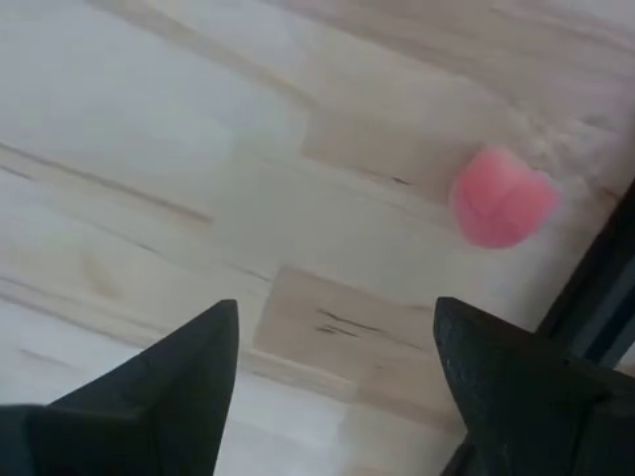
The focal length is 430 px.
* **Image up/down needed from the gripper's centerline for the pink ball:** up
* **the pink ball lateral side relative to the gripper:** right
* **remaining stroke from the jaw tips to the pink ball:** 4.7cm
